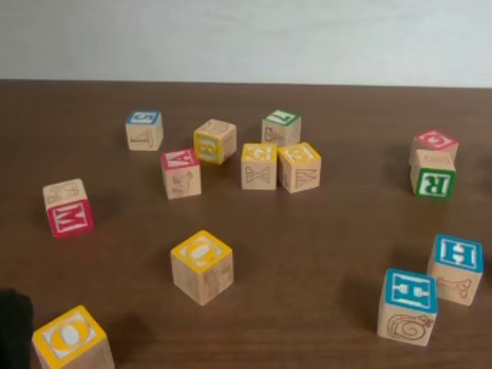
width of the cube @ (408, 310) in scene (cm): 3.2
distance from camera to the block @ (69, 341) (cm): 24.8
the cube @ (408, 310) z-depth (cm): 26.9
